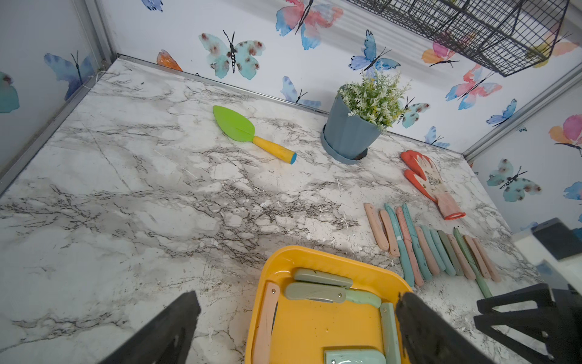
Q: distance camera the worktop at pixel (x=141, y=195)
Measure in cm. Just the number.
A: 31.5
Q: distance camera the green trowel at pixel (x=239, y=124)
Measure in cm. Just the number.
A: 44.8
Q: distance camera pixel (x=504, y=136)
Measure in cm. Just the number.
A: 68.1
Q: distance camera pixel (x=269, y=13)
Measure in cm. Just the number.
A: 44.9
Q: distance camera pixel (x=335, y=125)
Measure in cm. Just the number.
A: 46.2
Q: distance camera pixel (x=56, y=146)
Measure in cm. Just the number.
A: 31.3
